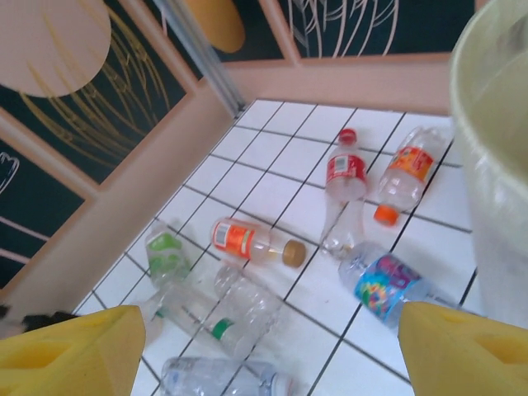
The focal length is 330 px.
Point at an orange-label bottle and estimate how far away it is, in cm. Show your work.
Position in the image: (411, 160)
Opposite edges: (395, 155), (430, 168)
Size in the image = sqrt((430 - 395)^2 + (168 - 155)^2) = 37 px
Physical size: about 5.0 cm
Distance from the camera = focal length * physical size / size in the image = 330 * 5.0 / 37 = 44.6 cm
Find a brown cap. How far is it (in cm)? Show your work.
Position in the image: (294, 255)
Opposite edges: (294, 240), (294, 266)
Size in the image = 266 - 240 = 26 px
Physical size: about 3.9 cm
Distance from the camera = focal length * physical size / size in the image = 330 * 3.9 / 26 = 49.5 cm
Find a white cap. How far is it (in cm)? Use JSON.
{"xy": [283, 383], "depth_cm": 36.9}
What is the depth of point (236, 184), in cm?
68.3
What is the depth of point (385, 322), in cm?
35.6
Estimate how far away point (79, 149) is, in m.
0.675
